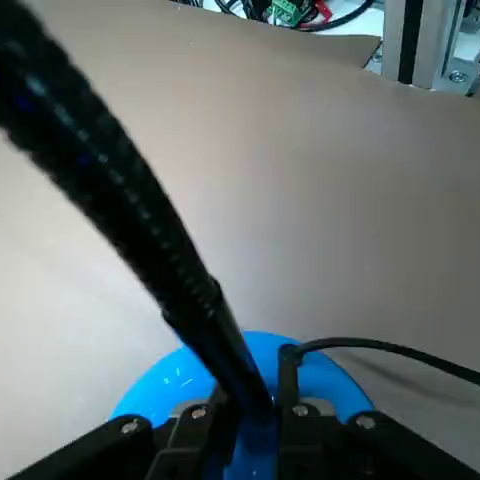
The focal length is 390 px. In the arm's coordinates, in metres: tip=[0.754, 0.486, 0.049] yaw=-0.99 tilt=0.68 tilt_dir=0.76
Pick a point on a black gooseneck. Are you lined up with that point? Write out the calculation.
Black gooseneck: pixel (180, 261)
Where the gripper would land if lowered straight down: (264, 377)
Gap right in the image ≈ 0.009 m (measured in the arm's xy plane; from this camera angle, the point appears left of the landing spot)
Gap up in the image ≈ -0.007 m (measured in the arm's xy plane; from this camera angle, the point appears above the landing spot)
Image right, in the arm's axes = (cos(yaw), sin(yaw)) = (cos(-0.99), sin(-0.99)) = (0.549, -0.836)
Image up, in the arm's axes = (-sin(yaw), cos(yaw)) = (0.836, 0.549)
Move = gap right × image right + gap up × image up = 0.009 × (0.549, -0.836) + (-0.007) × (0.836, 0.549) = (-0.001, -0.011) m
Goal = tip + move = (0.754, 0.486) + (-0.001, -0.011) = (0.753, 0.475) m
Distance to move = √((-0.001)² + (-0.011)²) = 0.011 m
Lined up (within 0.02 m)? 0.011 < 0.02, so yes
